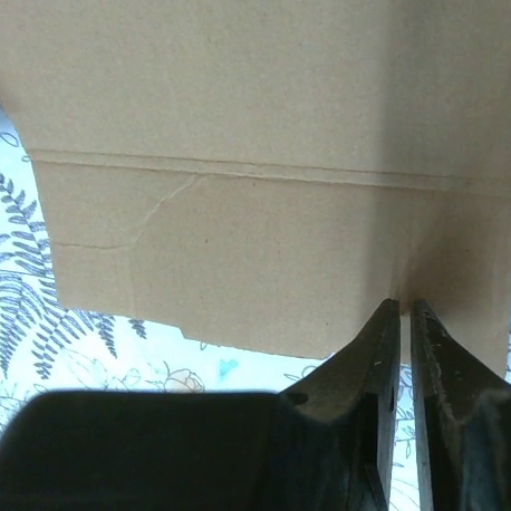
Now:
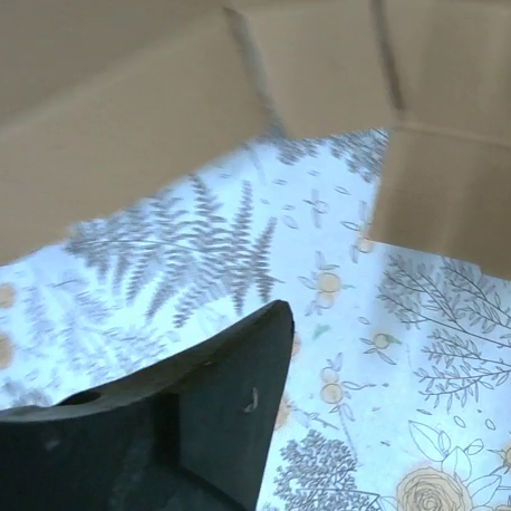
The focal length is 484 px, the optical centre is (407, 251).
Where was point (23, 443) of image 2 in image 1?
on the gripper
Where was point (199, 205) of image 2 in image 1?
[9, 209]
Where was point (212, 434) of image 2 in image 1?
on the gripper
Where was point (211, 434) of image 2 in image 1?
on the gripper
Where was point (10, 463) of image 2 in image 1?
on the gripper
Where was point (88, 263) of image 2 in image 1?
out of view
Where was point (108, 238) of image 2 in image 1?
out of view
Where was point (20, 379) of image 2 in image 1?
out of view
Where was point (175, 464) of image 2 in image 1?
on the gripper
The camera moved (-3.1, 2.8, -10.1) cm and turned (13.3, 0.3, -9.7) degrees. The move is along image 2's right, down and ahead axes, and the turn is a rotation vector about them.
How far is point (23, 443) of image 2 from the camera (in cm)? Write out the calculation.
Same point in image 1: it moves with the camera, so can't triangulate
Depth ≈ 4.7 cm
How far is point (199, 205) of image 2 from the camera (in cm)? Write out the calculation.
Same point in image 1: (9, 209)
Lens distortion: too large to triangulate
Depth ≈ 28.8 cm
